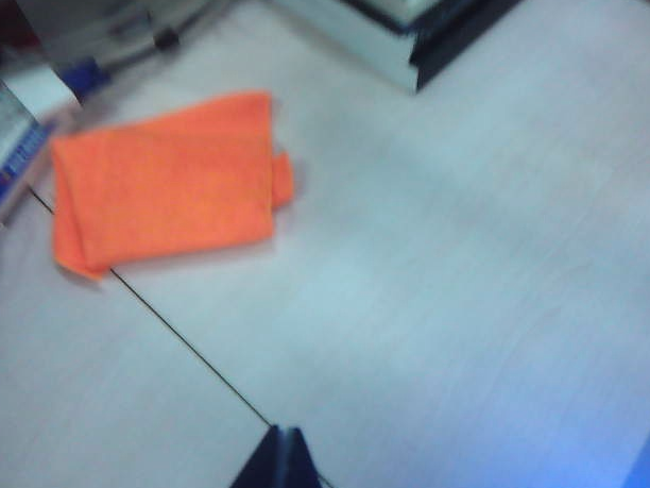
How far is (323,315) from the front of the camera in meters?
0.382

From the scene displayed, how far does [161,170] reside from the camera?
1.363ft

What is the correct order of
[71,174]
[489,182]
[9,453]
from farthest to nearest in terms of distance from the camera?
1. [489,182]
2. [71,174]
3. [9,453]

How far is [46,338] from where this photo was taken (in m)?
0.369

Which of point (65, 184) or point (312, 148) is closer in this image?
point (65, 184)

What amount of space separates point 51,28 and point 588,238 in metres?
0.526

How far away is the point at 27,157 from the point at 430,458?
404 mm

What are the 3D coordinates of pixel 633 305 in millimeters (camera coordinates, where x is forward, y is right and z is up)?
(392, 251, -50)

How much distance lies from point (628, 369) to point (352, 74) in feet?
1.201

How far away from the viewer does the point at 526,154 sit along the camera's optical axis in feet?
1.511

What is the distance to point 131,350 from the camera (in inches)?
14.43

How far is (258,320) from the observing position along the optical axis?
37.9 cm

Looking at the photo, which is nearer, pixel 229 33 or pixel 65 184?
pixel 65 184

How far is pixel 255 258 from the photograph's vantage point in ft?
1.325

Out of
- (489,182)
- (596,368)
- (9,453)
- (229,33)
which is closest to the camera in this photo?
(9,453)

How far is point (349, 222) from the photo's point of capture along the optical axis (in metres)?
0.422

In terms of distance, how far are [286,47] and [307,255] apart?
249 millimetres

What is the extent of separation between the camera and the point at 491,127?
0.476 meters

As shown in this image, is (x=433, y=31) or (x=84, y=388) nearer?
(x=84, y=388)

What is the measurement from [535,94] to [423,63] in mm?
127

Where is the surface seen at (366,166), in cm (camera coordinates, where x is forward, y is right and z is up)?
(45.0, 3.9, 7.3)

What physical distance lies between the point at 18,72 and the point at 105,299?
0.750 feet

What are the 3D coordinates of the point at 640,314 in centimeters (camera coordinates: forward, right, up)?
(38.8, 25.5, -5.7)
